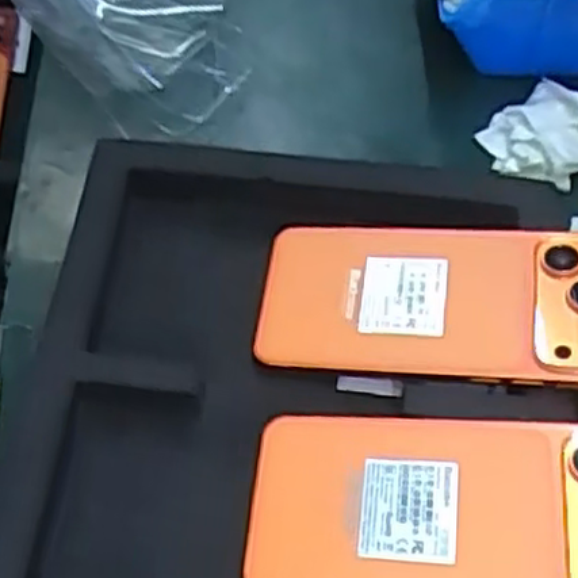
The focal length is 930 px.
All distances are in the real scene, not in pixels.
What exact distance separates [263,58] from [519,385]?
24.9 centimetres

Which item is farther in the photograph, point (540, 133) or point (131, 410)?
point (540, 133)

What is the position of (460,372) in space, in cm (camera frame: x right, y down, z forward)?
(7.1, 3.5, 38.4)

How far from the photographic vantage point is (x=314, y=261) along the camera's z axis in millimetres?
423

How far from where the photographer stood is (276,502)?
1.171ft

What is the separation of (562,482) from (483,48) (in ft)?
0.87

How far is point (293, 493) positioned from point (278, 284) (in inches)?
3.90

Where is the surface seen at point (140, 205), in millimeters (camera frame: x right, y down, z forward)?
(-69, -39, 433)

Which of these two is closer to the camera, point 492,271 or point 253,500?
point 253,500

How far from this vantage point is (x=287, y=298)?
1.343ft

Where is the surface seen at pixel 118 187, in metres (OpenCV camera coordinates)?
(-0.080, -0.047, 0.434)

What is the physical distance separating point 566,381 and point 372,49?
24.9 cm

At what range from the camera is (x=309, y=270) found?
421 millimetres

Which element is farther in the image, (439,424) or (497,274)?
(497,274)

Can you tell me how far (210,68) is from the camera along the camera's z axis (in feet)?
1.69

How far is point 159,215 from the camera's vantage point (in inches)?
17.06

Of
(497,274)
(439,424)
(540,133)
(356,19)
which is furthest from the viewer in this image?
(356,19)

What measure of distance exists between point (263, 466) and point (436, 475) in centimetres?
6.8

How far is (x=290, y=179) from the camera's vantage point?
0.44 metres

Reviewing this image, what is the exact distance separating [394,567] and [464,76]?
28.3 cm

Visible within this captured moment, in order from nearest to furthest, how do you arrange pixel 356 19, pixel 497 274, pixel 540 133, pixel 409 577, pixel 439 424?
pixel 409 577
pixel 439 424
pixel 497 274
pixel 540 133
pixel 356 19

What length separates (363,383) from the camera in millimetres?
392

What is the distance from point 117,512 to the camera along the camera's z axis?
0.36 metres
